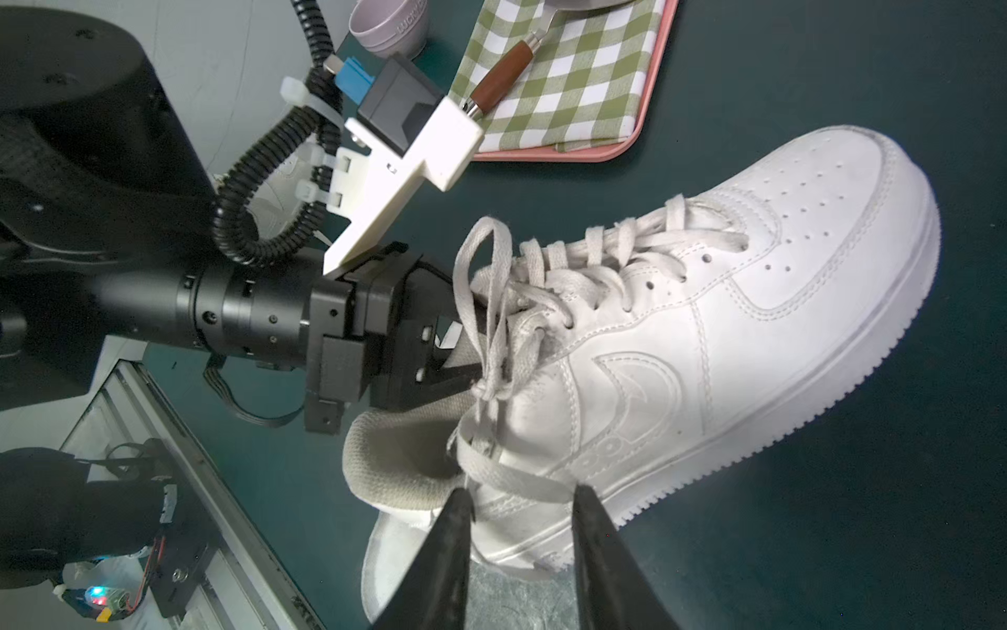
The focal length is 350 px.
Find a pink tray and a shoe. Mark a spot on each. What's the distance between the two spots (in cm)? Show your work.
Pink tray: at (543, 154), depth ≈ 32.3 cm
Shoe: at (676, 335), depth ≈ 14.6 cm
Gap across the image ≈ 14.8 cm
Depth gap = 32.3 − 14.6 = 17.7 cm
Total distance = √(gap across the image² + depth gap²) = √(14.8² + 17.7²) = 23.1 cm
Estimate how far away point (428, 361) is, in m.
0.177
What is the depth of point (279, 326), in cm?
15.8
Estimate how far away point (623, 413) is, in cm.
14.6
